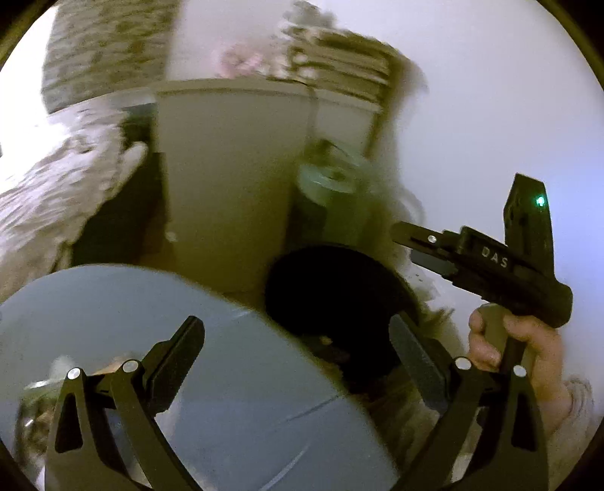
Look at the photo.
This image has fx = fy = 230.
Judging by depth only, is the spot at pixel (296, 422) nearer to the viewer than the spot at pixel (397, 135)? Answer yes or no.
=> Yes
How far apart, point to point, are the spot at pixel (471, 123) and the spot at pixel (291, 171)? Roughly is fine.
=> 46 centimeters
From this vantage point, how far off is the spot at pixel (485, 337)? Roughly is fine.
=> 14 centimeters
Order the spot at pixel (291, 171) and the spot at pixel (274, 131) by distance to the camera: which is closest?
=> The spot at pixel (274, 131)
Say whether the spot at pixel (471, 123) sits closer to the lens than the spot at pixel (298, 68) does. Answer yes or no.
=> Yes
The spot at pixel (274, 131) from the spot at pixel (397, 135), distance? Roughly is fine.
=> 33 centimeters
